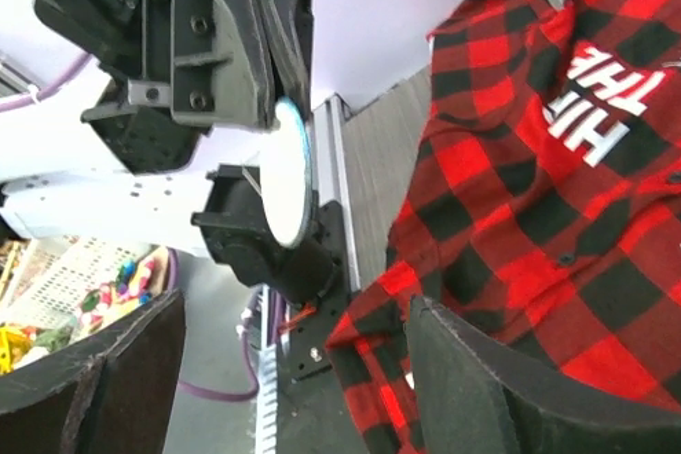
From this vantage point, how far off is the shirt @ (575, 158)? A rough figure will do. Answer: Around 40 cm.
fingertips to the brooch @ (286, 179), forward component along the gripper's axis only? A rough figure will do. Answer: Around 3 cm.
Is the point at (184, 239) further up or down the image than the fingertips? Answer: Up.
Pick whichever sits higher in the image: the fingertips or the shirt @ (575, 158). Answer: The shirt @ (575, 158).
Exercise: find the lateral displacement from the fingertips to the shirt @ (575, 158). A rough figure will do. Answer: Right 21 cm.
